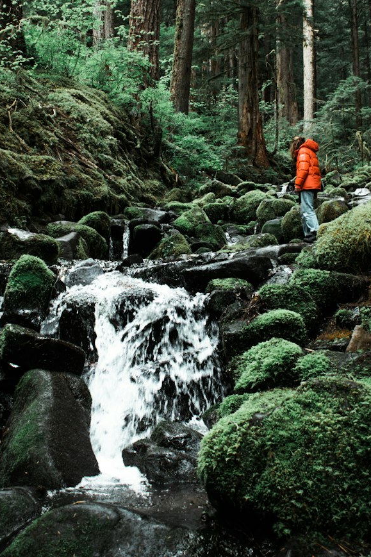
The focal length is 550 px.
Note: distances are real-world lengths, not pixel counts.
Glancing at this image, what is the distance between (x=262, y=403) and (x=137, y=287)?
342cm

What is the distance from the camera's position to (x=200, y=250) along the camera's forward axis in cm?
912

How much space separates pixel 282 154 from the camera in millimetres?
19918

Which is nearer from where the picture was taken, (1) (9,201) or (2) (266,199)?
(1) (9,201)

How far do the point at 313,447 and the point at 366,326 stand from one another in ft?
6.12

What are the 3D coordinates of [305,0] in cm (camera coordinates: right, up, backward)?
(574, 1330, -2530)

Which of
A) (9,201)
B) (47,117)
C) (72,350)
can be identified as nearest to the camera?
(72,350)

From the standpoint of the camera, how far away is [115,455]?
5020 millimetres

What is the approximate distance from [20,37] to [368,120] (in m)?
17.6

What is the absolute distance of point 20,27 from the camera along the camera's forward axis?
11437 mm

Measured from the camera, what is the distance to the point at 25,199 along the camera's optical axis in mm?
9209

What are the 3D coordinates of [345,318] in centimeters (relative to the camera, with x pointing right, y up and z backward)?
(159, -38, -550)

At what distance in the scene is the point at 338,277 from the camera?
596 centimetres

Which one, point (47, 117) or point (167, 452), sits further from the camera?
point (47, 117)

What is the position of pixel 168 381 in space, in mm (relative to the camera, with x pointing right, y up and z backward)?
(-175, -1069, -5859)

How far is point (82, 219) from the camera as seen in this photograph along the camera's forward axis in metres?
9.29

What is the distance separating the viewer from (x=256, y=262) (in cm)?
717

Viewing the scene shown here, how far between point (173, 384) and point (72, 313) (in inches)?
56.7

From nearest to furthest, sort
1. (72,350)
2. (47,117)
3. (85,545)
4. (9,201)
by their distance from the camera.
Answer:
(85,545) < (72,350) < (9,201) < (47,117)

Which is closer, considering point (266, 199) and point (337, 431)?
point (337, 431)

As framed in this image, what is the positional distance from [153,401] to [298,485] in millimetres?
2657

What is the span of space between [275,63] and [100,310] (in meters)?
28.0

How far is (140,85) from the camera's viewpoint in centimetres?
1335
